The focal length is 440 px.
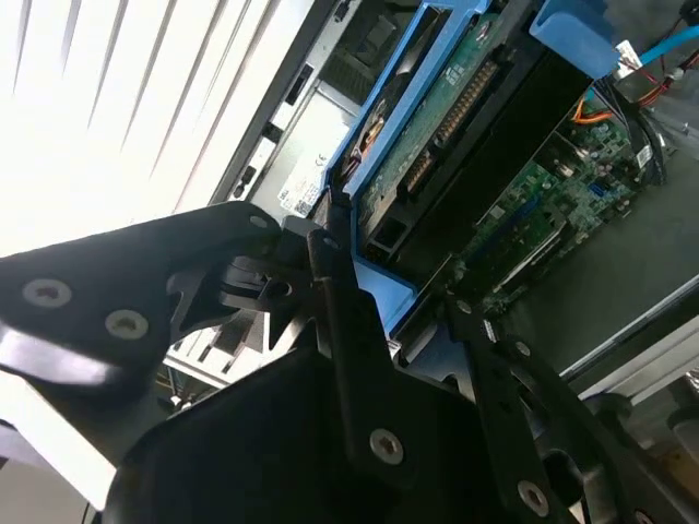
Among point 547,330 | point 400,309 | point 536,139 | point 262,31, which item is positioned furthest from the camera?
point 547,330

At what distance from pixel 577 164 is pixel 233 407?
17.35 inches

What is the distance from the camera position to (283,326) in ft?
0.348

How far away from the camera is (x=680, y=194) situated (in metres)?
0.394

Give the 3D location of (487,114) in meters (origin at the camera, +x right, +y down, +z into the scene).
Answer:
(0.036, -0.038, 0.112)

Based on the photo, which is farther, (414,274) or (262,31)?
(262,31)

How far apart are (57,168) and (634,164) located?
626 millimetres

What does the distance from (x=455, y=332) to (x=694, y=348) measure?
645 mm

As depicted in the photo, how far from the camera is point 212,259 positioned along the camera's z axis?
9.4cm

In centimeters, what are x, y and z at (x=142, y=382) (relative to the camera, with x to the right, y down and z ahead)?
(-3.1, 1.9, 6.6)

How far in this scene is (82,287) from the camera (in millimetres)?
70

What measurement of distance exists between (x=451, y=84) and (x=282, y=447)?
0.351 ft

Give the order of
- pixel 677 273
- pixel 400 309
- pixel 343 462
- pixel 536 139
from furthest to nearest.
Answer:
1. pixel 677 273
2. pixel 400 309
3. pixel 536 139
4. pixel 343 462

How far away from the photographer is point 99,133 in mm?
472

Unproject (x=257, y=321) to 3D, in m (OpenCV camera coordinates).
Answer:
(-0.122, 0.083, 0.588)

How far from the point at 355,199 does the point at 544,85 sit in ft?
0.242

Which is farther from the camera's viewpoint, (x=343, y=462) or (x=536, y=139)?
(x=536, y=139)

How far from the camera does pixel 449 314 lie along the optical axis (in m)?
0.119

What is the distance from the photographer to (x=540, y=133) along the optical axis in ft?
0.368

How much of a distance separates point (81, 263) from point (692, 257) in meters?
0.422

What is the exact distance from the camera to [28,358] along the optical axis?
0.201 ft

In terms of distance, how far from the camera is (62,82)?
0.445m

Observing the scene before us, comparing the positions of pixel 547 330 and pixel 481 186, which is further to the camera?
pixel 547 330
